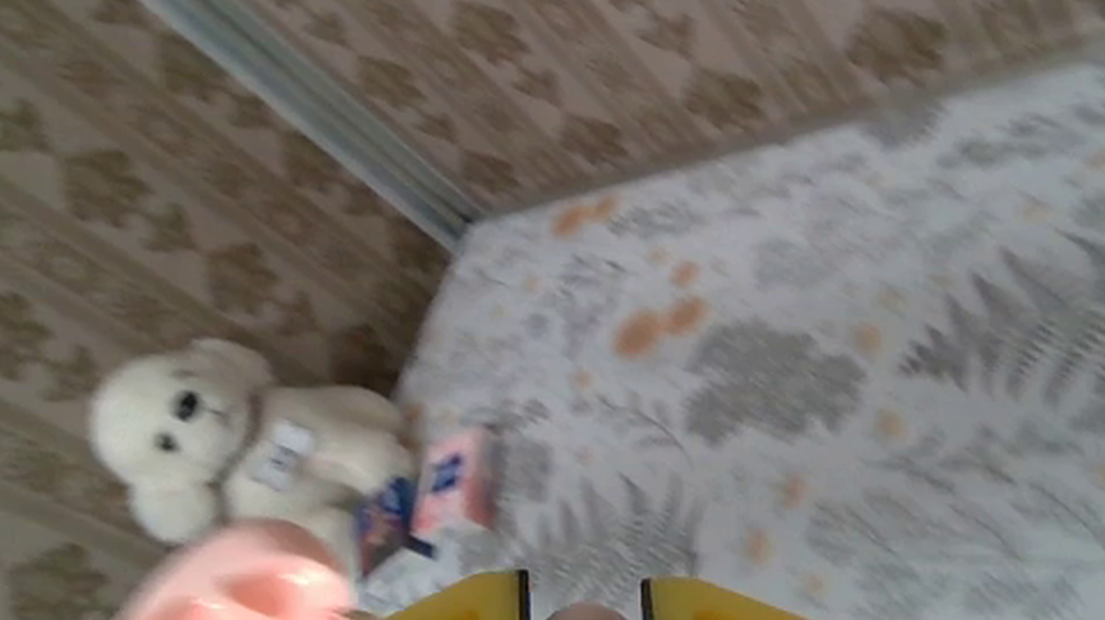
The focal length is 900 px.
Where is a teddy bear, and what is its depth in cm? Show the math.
Location: (210, 442)
Edge pixels: (90, 424), (405, 476)
Size in pixels = √((405 - 90)² + (476 - 424)²) = 319 px
Real size ≈ 23.5 cm
Distance = focal length · real size / size in pixels = 900 · 23.5 / 319 = 66.3 cm
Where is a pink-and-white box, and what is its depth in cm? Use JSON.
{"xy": [456, 492], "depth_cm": 62.5}
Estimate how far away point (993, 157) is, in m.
0.521
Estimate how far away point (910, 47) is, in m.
0.599
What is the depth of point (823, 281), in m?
0.553
